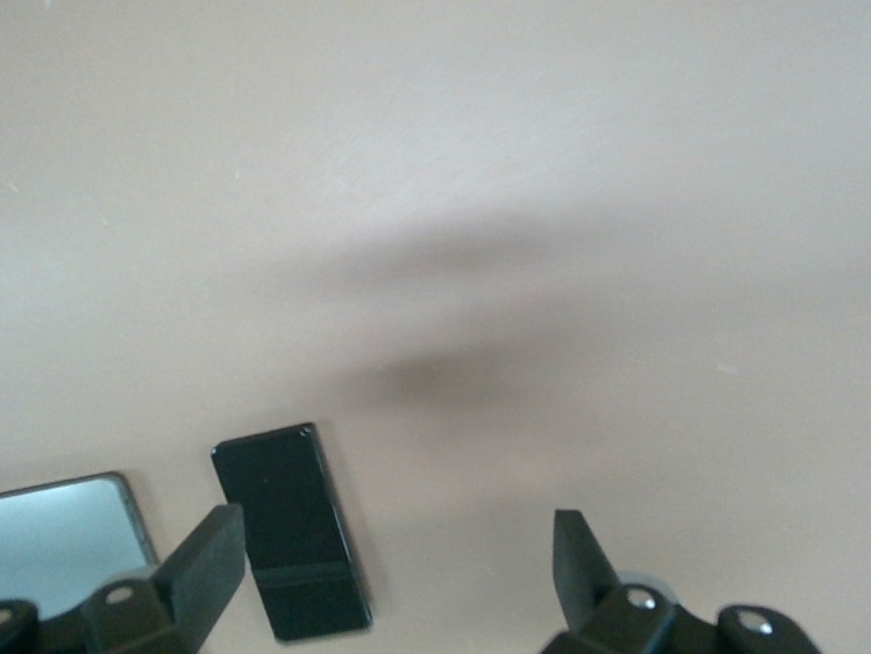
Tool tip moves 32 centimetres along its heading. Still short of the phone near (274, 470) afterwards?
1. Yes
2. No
2. No
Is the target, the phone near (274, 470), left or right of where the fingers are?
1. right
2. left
2. left
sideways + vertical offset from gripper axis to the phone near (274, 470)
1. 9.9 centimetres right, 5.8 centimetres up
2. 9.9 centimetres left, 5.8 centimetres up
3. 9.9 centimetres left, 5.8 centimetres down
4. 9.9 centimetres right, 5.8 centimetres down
3. 9.9 centimetres left, 5.8 centimetres down
